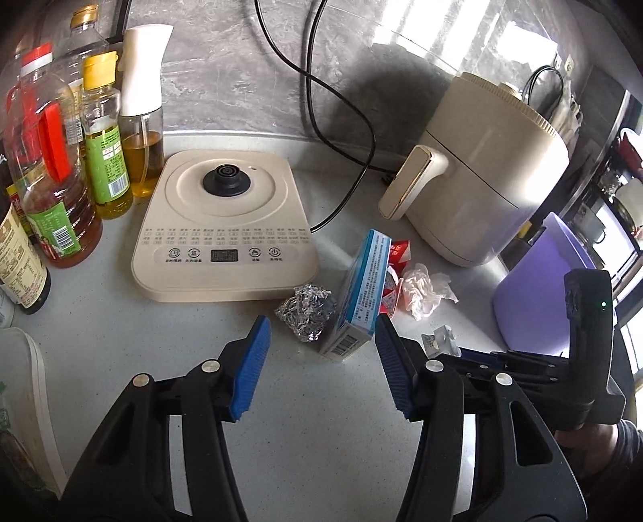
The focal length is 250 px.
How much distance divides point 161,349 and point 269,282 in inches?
4.20

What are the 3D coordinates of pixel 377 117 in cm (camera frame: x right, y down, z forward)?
(9.3, -23.1, 35.2)

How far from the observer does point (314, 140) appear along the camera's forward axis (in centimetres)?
35.1

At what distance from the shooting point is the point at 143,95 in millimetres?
163

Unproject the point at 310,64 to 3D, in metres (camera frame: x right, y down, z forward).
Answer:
(-0.013, -0.251, 0.250)

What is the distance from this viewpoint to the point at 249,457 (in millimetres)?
125

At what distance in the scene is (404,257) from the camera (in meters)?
0.280

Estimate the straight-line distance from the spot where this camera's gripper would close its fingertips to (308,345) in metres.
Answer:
0.080

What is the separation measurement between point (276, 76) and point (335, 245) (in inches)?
9.42

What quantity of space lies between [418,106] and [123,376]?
0.528 m

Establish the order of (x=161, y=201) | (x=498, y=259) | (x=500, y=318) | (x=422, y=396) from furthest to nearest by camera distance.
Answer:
(x=498, y=259), (x=500, y=318), (x=161, y=201), (x=422, y=396)

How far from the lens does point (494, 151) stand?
0.723ft

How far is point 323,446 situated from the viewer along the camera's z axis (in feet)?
0.477

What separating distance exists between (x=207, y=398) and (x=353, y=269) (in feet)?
0.549

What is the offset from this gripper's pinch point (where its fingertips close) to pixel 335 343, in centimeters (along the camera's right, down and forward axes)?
(1.1, 2.8, 4.4)

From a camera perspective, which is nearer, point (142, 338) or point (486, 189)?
point (142, 338)

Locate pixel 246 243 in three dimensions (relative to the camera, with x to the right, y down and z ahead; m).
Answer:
(-0.066, -0.012, 0.214)

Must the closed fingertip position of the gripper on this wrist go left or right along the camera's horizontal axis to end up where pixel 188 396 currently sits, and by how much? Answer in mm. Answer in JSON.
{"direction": "left", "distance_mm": 41}

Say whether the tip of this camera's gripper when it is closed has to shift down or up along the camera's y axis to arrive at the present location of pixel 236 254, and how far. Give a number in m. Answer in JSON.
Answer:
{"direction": "up", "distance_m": 0.037}

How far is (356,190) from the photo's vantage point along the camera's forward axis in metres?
0.384

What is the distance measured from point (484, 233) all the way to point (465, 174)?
83mm

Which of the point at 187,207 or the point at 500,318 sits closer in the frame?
the point at 187,207

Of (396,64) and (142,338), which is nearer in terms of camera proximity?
(142,338)

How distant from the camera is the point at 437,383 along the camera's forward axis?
2.65 inches

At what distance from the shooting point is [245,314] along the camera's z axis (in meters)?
0.200

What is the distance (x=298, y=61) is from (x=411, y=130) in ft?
0.796

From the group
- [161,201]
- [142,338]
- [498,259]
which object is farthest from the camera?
[498,259]
